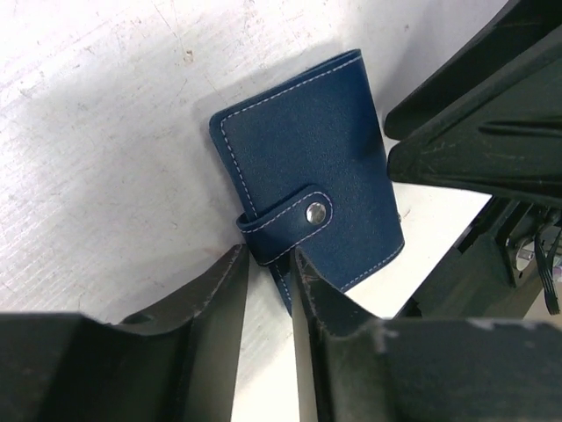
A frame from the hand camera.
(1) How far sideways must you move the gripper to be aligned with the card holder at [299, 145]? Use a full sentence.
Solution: The arm's lateral step to align the jaws with the card holder at [299, 145] is 1.3 cm to the right.
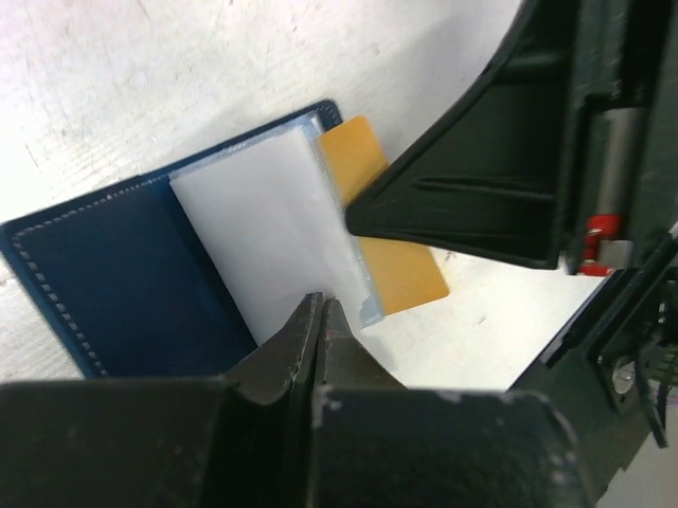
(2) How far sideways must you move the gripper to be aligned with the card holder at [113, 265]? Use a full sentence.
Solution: The arm's lateral step to align the jaws with the card holder at [113, 265] is 7.9 cm to the left.
